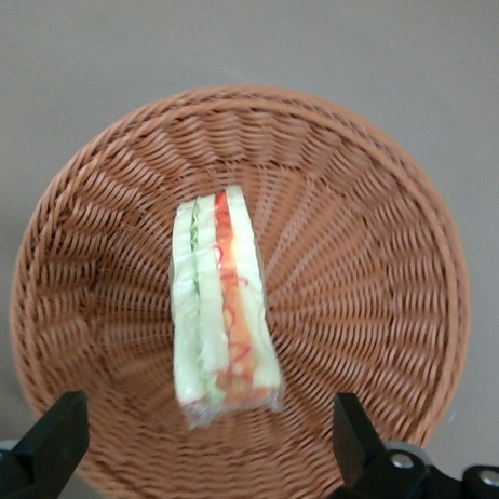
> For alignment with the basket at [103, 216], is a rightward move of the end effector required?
No
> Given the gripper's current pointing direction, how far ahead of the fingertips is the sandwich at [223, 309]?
Around 5.5 centimetres forward.
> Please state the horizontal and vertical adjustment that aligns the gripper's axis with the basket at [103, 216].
You'd move 8.3 centimetres left and 6.4 centimetres up.
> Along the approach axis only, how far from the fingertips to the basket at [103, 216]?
About 13.4 centimetres.
